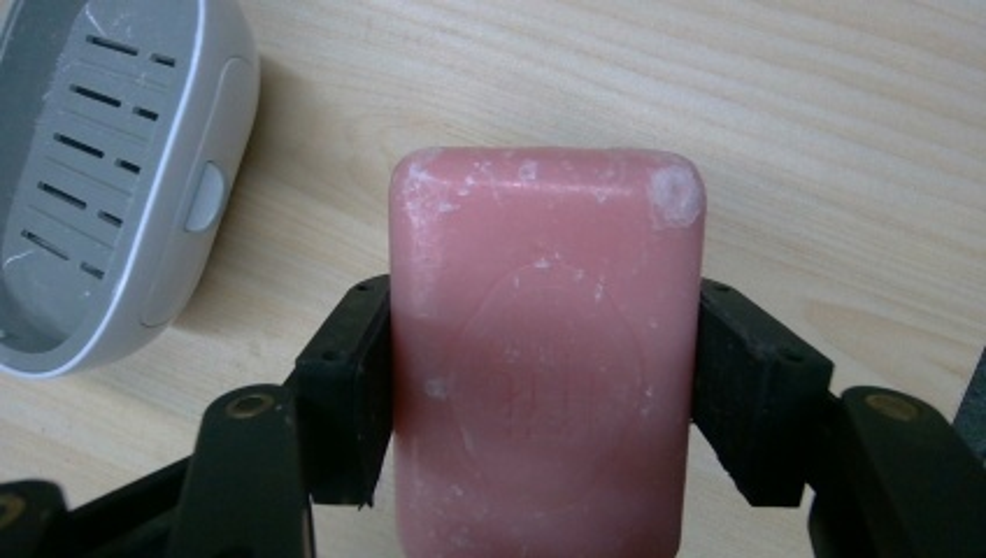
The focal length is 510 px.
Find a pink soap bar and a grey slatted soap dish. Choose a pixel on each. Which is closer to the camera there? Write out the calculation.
Pink soap bar: pixel (545, 238), depth ~ 7.7 cm
Grey slatted soap dish: pixel (131, 73), depth ~ 15.4 cm
Depths: 7.7 < 15.4
Answer: pink soap bar
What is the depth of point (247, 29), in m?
0.145
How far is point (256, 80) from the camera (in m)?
0.152
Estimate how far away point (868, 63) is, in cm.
16.6
